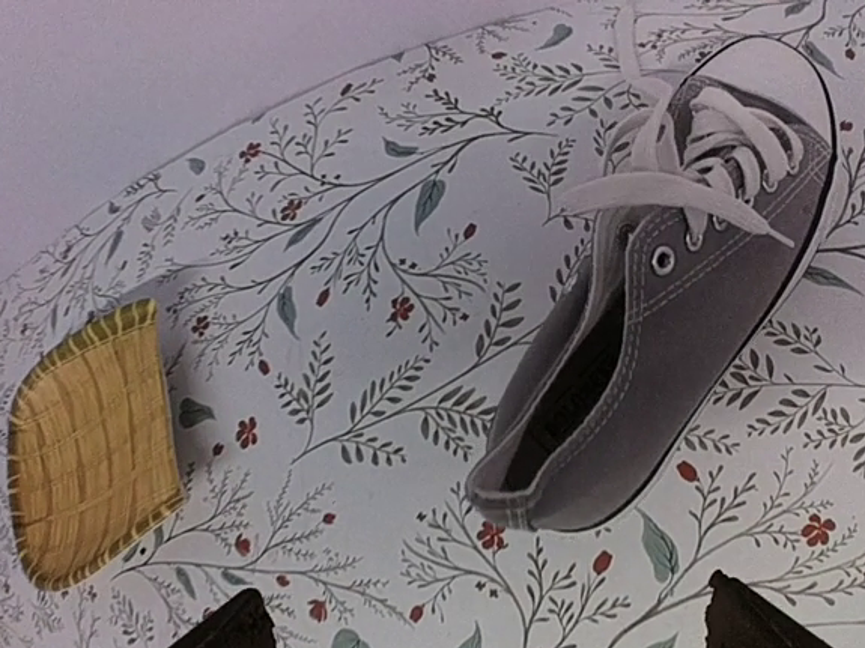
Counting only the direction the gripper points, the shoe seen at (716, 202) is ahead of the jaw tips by 9.2 cm.
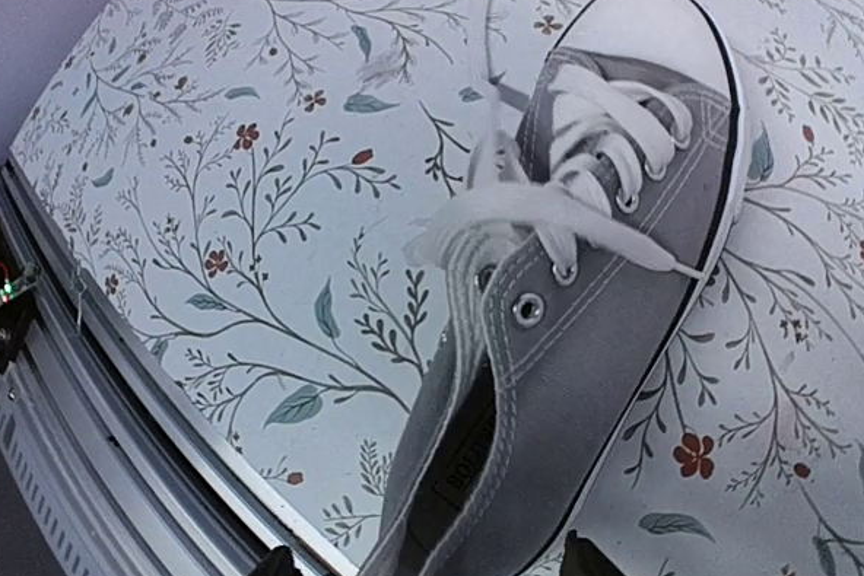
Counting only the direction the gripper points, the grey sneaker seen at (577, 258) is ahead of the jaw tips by 5.2 cm.
